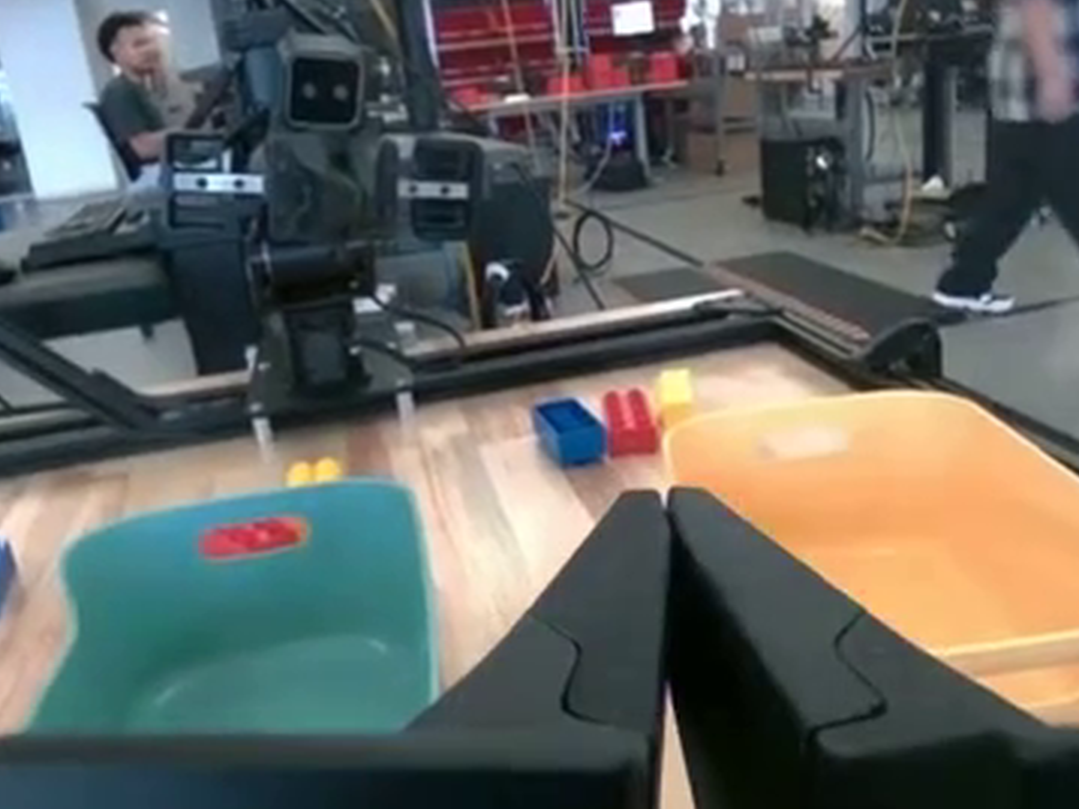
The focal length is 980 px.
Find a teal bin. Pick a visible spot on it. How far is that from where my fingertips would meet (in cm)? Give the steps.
Where the fingertips would meet: pixel (666, 526), depth ≈ 10.9 cm
Teal bin: pixel (247, 599), depth ≈ 42.9 cm
Forward = object depth - fingertip depth = 42.9 - 10.9 = 32.0 cm
Right of the fingertips ≈ -15.4 cm
Down from the fingertips ≈ 8.7 cm
Total distance = sqrt(forward^2 + right^2 + down^2) = sqrt(32.0^2 + (-15.4)^2 + 8.7^2) = 36.6 cm
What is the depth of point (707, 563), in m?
0.085
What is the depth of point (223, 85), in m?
0.613
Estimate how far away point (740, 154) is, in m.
5.419
